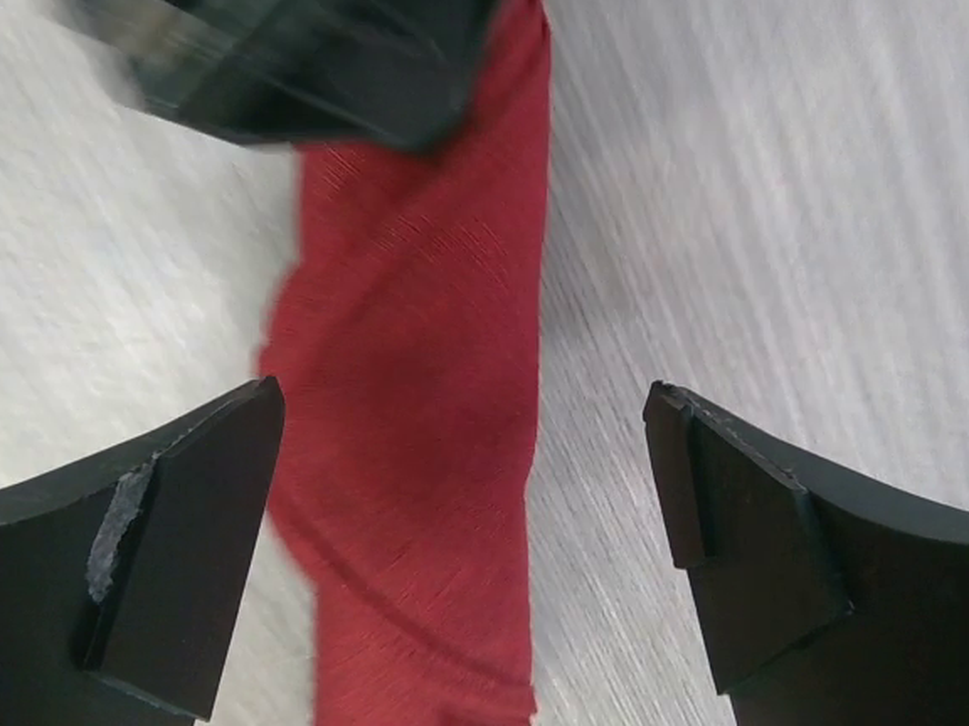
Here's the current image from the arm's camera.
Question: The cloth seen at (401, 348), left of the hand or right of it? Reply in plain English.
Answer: For the cloth seen at (401, 348), it's left.

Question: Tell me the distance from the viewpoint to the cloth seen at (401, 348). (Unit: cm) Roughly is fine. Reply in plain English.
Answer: About 16 cm from the camera.

